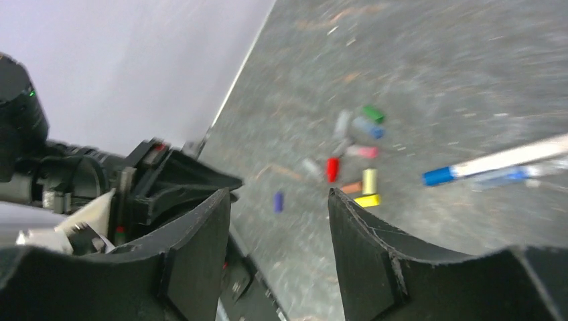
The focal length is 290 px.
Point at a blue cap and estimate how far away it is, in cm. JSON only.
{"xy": [439, 176], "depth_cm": 29.9}
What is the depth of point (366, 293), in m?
0.084
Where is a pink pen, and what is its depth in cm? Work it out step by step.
Location: (368, 152)
Endpoints: (346, 149), (378, 153)
Size in pixels = √((378 - 346)² + (153 - 149)²) = 32 px
Real size ≈ 4.3 cm
Depth = focal length · real size / size in pixels = 290 · 4.3 / 32 = 39.0 cm
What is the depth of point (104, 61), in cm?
54.7
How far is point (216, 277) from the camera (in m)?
0.116
